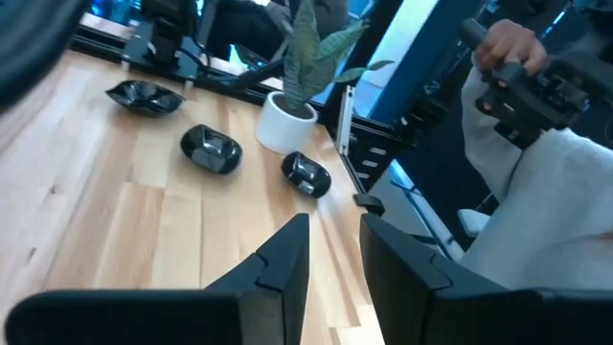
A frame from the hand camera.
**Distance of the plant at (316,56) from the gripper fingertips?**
413 millimeters, roughly.

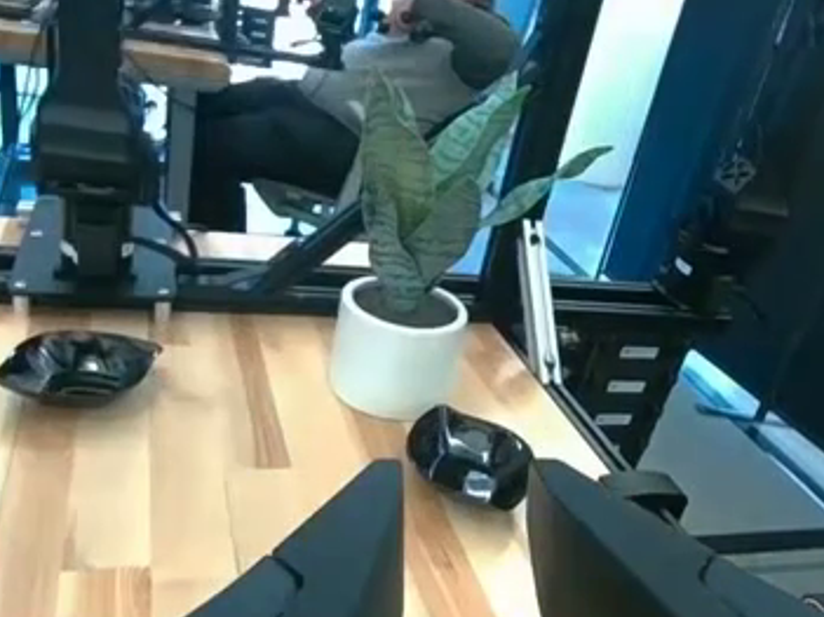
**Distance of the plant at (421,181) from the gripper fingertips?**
407 millimeters, roughly.

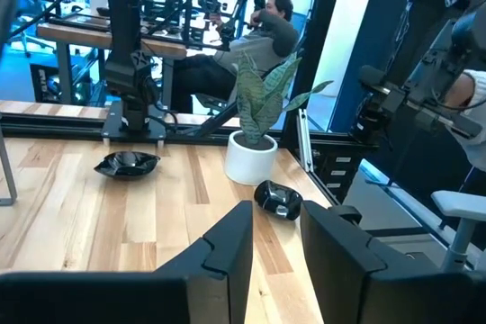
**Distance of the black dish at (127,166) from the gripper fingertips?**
439 millimeters, roughly.

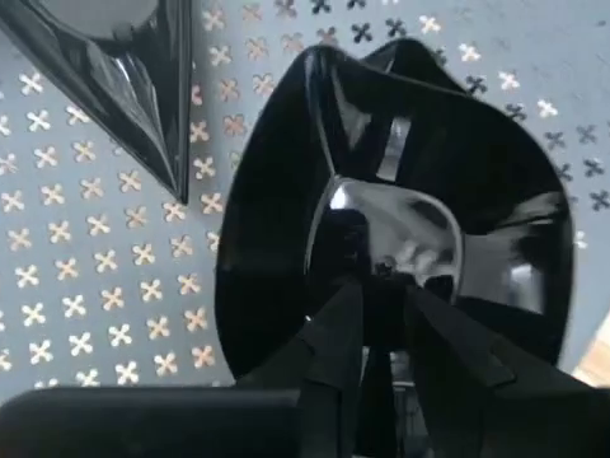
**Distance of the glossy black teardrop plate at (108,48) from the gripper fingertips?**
97 millimeters, roughly.

